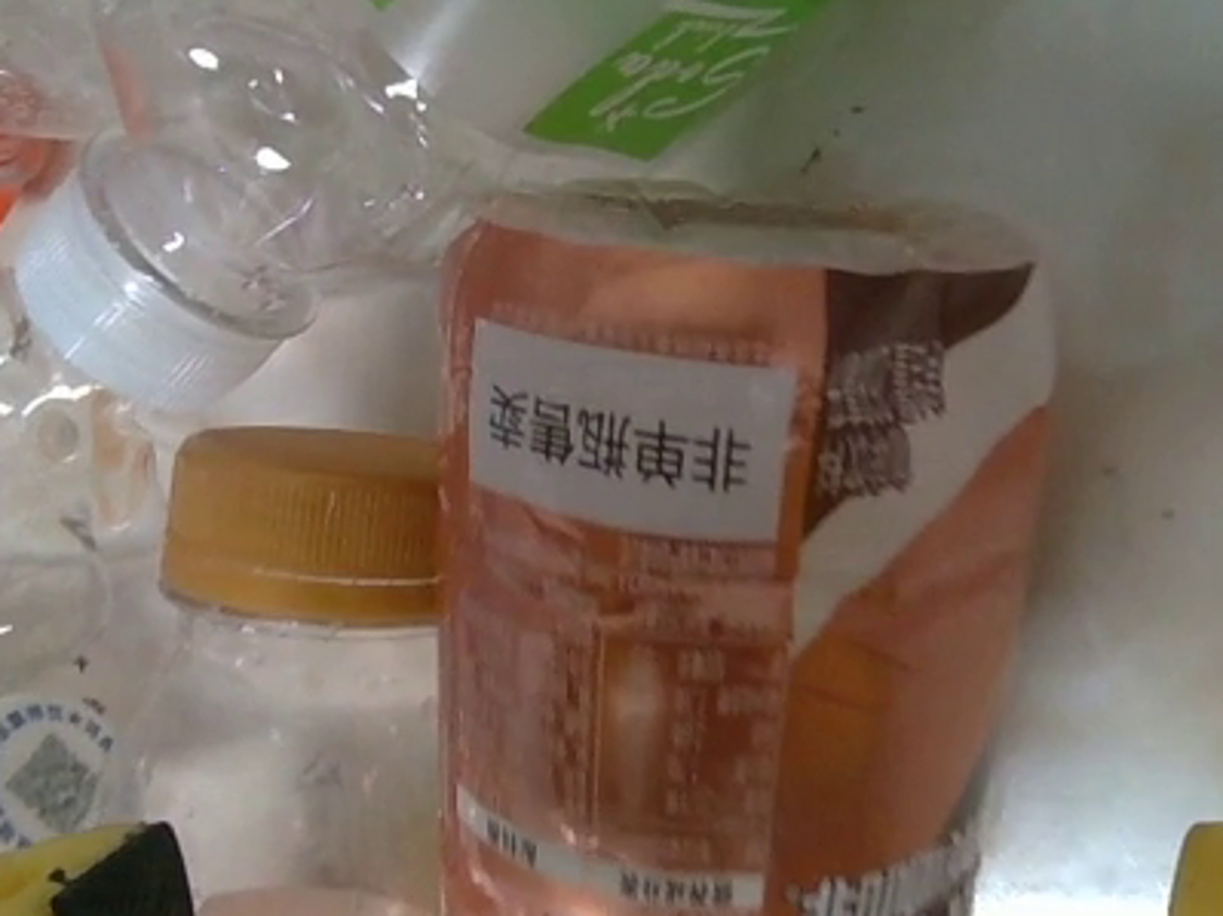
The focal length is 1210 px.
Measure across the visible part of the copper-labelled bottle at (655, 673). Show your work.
True size ≈ 5.3 cm
Opposite edges: (440, 670), (1007, 678)
Size in the image = √((1007 − 440)² + (678 − 670)²) = 567 px
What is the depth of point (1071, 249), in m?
0.14
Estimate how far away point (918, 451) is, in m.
0.10
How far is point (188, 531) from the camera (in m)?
0.14
